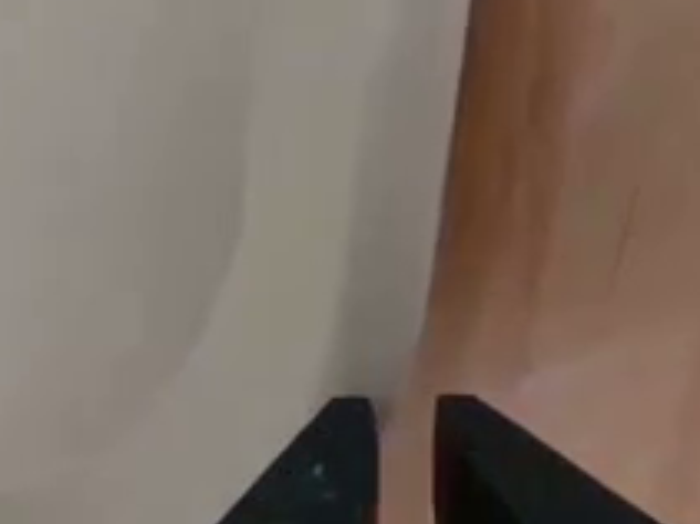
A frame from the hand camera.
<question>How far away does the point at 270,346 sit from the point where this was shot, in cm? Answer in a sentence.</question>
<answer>The distance from the camera to the point at 270,346 is 14.1 cm.</answer>
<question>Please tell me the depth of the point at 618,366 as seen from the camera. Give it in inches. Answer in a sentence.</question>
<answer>The camera sees the point at 618,366 at a depth of 5.3 in.</answer>
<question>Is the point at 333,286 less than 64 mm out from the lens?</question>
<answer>no</answer>
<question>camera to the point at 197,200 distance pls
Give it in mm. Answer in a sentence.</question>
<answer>Seen from the camera, the point at 197,200 lies at a depth of 136 mm.</answer>
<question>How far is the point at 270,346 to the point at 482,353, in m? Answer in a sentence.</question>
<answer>The distance from the point at 270,346 to the point at 482,353 is 0.027 m.</answer>
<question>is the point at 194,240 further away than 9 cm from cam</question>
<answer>yes</answer>
